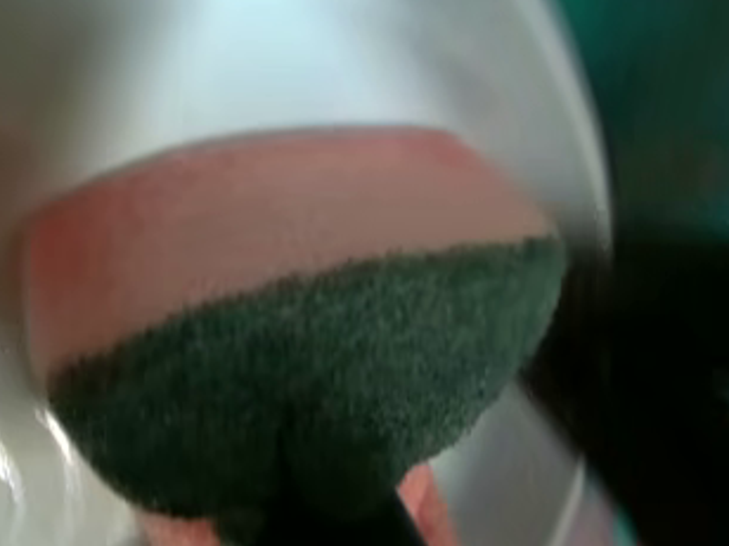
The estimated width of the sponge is 42 millimetres.
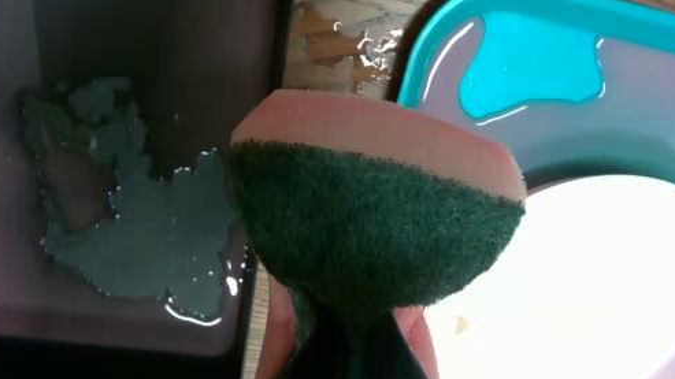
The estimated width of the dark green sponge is 30 millimetres.
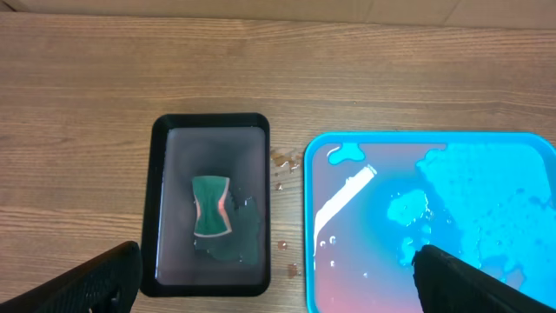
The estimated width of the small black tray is 192 millimetres.
